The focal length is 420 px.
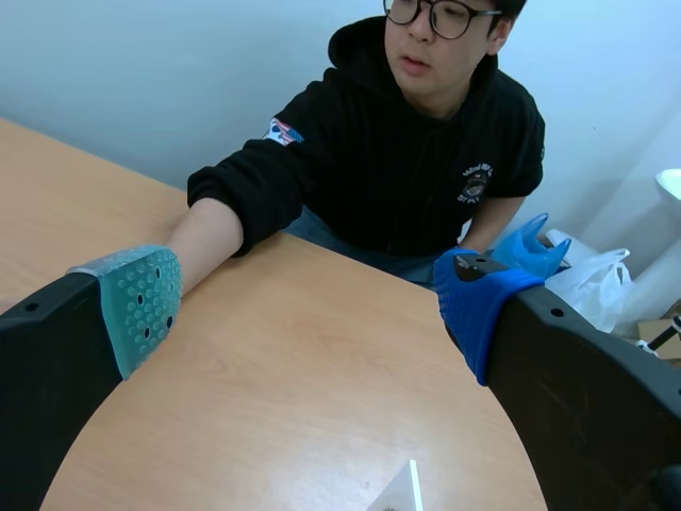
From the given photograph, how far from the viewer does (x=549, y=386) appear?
8.3 centimetres

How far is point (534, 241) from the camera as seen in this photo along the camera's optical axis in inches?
70.72

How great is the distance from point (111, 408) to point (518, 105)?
0.728 meters

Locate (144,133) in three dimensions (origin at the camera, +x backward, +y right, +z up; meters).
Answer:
(-1.042, -0.512, 0.302)

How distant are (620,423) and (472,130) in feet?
2.256

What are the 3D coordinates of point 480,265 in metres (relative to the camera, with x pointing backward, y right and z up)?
(-0.112, 0.036, -0.003)

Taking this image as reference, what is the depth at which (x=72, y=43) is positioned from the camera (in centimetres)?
88.3

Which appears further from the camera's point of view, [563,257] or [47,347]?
[563,257]

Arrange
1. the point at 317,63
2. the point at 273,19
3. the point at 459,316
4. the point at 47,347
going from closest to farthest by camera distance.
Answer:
the point at 47,347, the point at 459,316, the point at 273,19, the point at 317,63

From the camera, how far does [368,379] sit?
524 mm

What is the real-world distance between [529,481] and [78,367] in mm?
531

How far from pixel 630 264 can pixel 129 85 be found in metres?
2.288

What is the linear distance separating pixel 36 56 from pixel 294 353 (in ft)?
2.936

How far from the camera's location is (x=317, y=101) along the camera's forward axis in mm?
671

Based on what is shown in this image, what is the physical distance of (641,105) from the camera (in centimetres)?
170.7

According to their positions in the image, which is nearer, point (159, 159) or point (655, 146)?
point (159, 159)

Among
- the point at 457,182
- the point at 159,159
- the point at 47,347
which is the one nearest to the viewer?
the point at 47,347

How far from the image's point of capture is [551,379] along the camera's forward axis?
0.082 metres

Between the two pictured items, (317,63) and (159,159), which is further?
(159,159)

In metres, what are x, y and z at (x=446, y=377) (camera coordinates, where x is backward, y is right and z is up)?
(-0.562, 0.134, -0.168)

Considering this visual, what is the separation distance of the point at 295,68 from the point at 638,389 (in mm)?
1071

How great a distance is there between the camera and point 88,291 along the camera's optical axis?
0.092 metres

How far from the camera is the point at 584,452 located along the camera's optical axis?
0.242 feet
